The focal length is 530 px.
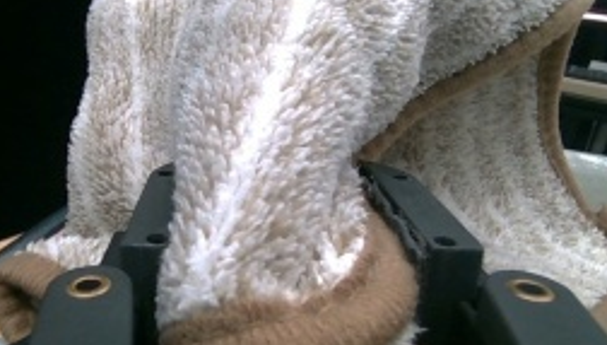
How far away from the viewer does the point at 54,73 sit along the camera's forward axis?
1.210m

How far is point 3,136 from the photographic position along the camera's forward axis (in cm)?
112.7

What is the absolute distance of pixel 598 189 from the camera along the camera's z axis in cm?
29.7

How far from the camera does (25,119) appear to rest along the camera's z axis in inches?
45.92

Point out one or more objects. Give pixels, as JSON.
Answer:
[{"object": "fluffy beige-and-white striped towel", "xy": [326, 78]}]

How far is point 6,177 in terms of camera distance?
1.154 meters
